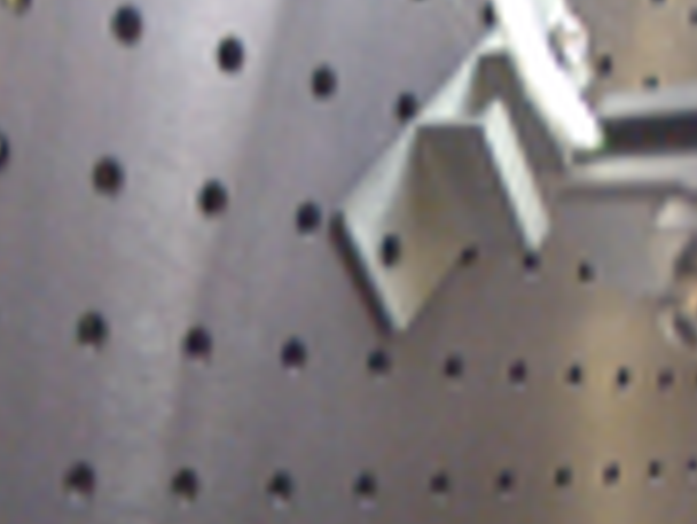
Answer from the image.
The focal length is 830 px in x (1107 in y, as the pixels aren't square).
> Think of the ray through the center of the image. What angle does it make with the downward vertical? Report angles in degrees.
33°
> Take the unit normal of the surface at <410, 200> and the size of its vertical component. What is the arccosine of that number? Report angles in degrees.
1°
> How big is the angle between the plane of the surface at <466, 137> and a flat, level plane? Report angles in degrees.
89°
